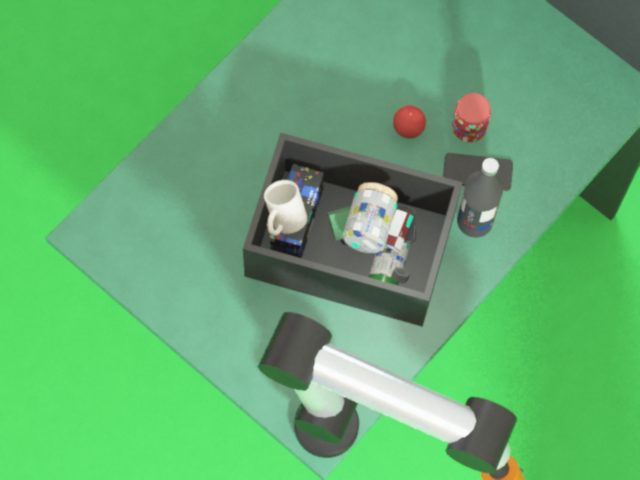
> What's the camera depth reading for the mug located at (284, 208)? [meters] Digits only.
3.59
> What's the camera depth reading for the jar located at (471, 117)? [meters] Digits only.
3.77
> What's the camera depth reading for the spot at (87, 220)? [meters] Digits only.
3.78
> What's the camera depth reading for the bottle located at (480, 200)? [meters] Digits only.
3.60
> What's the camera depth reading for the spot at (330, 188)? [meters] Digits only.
3.81
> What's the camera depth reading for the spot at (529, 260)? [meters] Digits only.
4.57
